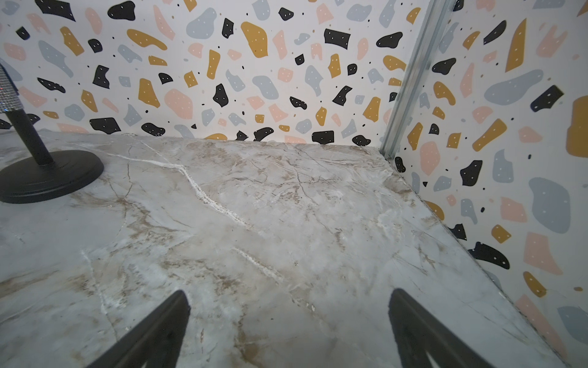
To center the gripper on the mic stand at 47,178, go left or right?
Left.
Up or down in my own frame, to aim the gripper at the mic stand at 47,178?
Down.
